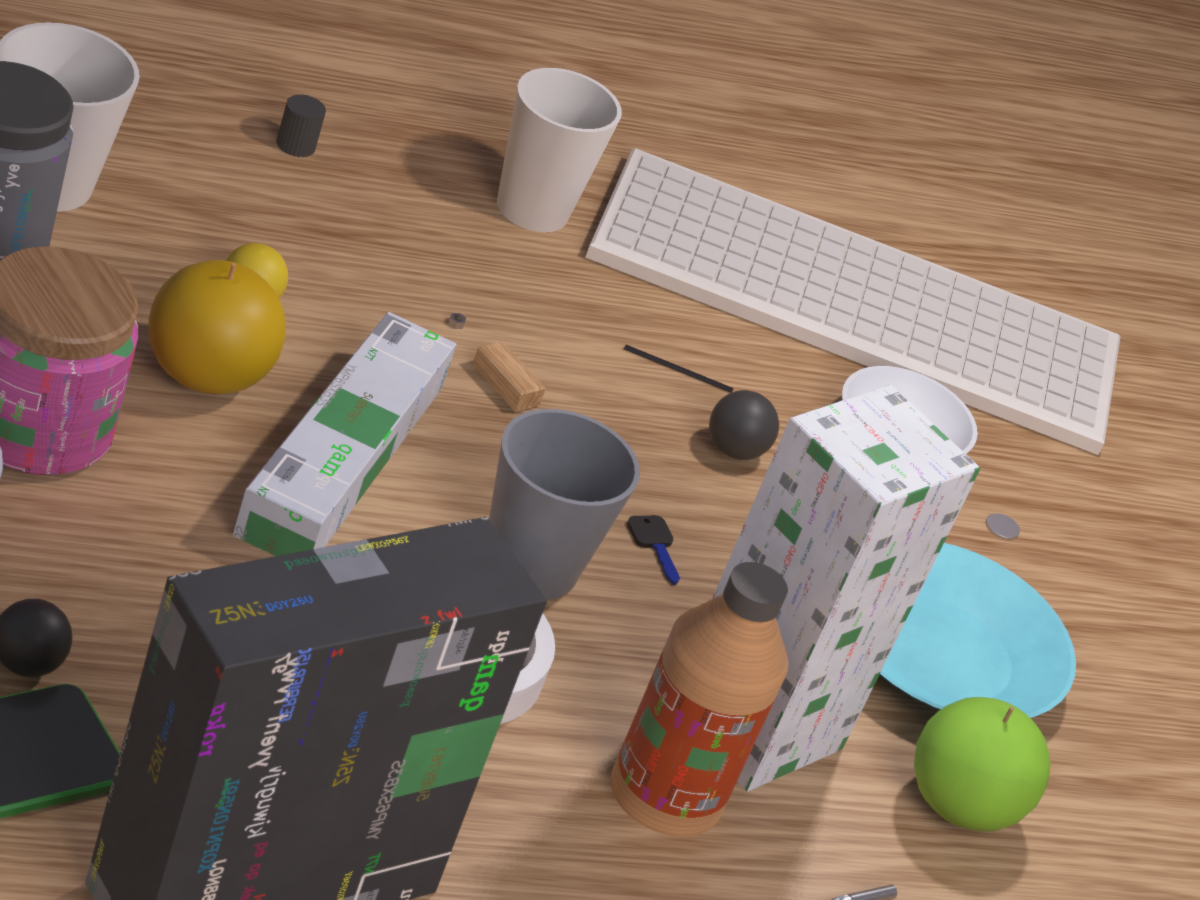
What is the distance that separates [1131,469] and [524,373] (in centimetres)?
42.0

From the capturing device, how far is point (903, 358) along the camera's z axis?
6.237ft

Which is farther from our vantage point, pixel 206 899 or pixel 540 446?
pixel 540 446

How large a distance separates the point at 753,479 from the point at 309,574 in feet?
1.759

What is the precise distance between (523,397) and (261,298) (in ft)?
0.598

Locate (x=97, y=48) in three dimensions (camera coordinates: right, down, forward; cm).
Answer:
(-30.7, -24.5, 178.3)

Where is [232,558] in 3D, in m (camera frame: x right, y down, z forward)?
(-0.201, 0.059, 1.595)

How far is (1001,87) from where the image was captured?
7.351 feet

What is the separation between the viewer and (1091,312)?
2.035m

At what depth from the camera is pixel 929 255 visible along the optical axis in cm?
203.0

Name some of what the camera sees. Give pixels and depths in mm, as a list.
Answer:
- jar [62,358]: 1546 mm

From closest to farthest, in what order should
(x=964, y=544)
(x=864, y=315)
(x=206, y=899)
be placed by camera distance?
(x=206, y=899) → (x=964, y=544) → (x=864, y=315)

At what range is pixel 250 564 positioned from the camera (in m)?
1.289

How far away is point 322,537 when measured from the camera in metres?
1.603

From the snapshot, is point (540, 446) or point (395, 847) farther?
point (540, 446)

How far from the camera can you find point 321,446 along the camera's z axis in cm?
163.0

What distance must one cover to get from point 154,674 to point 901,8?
1.173 m

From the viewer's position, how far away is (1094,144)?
2215 mm
